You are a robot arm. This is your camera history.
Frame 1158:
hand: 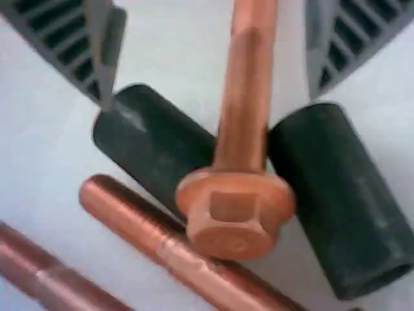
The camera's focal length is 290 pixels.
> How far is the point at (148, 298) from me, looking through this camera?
About 0.177 m.
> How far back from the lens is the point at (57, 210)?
It's roughly 0.157 m from the lens.
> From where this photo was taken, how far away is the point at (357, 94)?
Roughly 0.179 m.
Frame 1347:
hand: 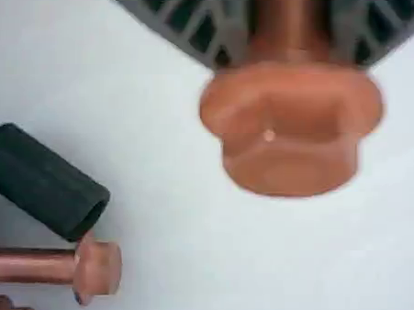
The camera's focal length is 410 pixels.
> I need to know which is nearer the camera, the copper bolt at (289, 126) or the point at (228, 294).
The nearer one is the copper bolt at (289, 126).
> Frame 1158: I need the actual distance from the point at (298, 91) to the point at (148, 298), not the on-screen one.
0.152 m or so.
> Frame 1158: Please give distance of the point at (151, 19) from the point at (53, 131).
0.075 m
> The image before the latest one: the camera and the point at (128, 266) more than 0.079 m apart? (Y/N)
Y
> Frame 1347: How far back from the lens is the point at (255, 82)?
0.079 m.
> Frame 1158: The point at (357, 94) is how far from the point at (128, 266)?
I'd say 0.171 m.
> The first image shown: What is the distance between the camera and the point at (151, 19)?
It's roughly 0.148 m from the lens.
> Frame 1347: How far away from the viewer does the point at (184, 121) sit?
About 0.272 m.
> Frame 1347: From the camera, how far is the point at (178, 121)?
Close to 0.272 m.
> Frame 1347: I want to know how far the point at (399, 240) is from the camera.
0.276 m, roughly.
